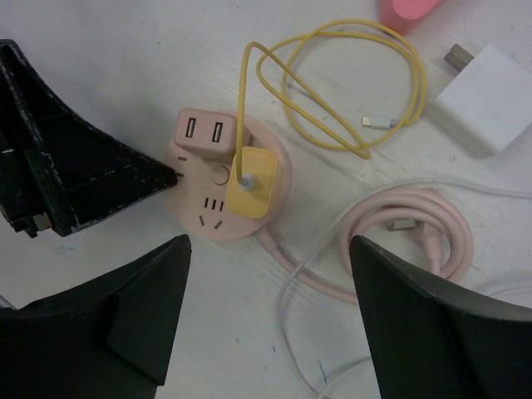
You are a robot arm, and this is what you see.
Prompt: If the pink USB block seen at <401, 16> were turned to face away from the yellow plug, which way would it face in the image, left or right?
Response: Right

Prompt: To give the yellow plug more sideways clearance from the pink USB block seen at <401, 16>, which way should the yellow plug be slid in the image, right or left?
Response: Left

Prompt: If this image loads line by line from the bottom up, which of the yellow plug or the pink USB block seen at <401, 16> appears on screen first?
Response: The yellow plug

